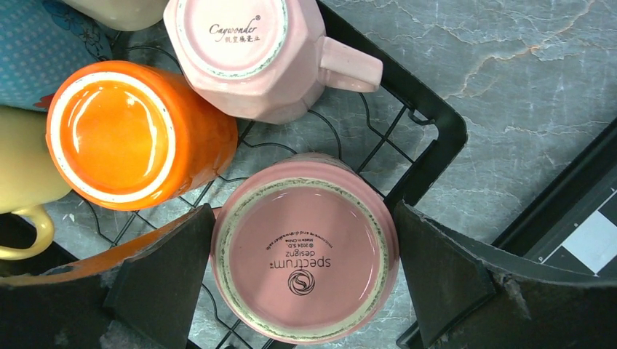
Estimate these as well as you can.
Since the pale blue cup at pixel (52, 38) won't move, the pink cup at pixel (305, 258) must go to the left in the image to meet it.
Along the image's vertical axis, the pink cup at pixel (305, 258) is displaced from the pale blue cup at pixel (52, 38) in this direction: down.
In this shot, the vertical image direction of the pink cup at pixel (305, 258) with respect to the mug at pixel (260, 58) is down.
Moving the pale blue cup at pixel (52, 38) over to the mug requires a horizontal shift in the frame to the right.
